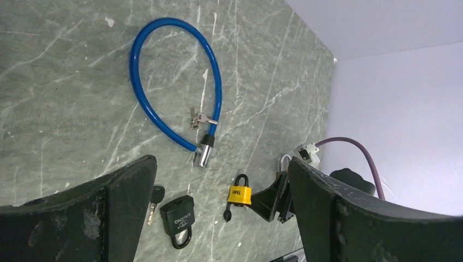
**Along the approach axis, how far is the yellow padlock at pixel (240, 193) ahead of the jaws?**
Roughly 130 mm ahead of the tips.

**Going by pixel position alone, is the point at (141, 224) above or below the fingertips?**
The point at (141, 224) appears below the fingertips in the picture.

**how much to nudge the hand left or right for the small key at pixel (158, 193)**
It comes to 112 mm to the left.

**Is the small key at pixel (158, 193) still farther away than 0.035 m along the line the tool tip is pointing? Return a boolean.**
True

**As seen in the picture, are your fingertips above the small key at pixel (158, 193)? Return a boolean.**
True.

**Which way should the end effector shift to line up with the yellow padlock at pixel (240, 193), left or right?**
Right, no doubt.

